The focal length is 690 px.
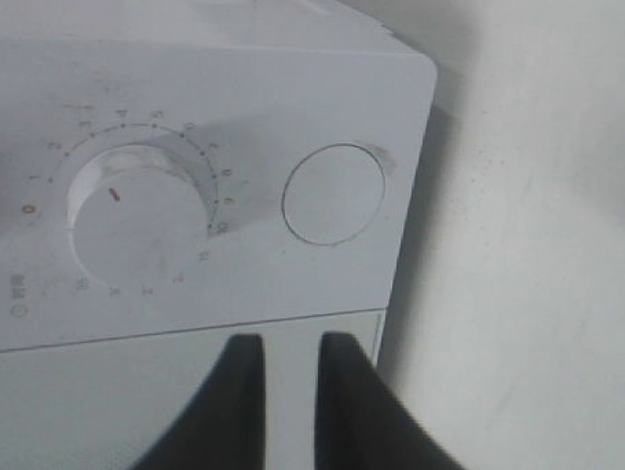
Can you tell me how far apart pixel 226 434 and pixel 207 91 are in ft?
0.406

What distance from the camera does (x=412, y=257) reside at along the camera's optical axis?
26.3 cm

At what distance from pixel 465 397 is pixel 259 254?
3.30 inches

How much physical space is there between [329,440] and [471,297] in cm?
13.8

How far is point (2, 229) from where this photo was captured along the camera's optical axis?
18.6 centimetres

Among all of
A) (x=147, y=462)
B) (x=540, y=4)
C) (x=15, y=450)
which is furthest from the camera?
(x=15, y=450)

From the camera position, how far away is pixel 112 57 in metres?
0.175

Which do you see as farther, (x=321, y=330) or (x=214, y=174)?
(x=321, y=330)

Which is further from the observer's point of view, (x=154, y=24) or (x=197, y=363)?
(x=197, y=363)

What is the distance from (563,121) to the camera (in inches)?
7.32

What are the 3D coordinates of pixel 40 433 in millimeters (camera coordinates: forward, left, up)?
(222, 87, -64)

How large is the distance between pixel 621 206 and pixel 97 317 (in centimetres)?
14.9

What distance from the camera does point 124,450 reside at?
0.237 meters

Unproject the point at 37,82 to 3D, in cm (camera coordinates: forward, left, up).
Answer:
(17.2, 7.0, 3.9)

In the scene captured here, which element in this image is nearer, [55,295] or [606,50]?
[606,50]

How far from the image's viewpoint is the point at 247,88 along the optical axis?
0.193 m

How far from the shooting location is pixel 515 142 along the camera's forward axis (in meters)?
0.205

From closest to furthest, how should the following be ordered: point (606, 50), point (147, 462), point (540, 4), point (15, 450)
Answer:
1. point (147, 462)
2. point (606, 50)
3. point (540, 4)
4. point (15, 450)

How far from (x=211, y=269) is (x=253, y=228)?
19mm

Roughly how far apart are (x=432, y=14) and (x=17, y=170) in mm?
150

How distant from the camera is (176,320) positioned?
0.220 metres

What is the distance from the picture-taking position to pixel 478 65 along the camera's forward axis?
221 mm

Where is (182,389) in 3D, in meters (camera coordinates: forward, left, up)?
(0.234, 0.044, -0.052)
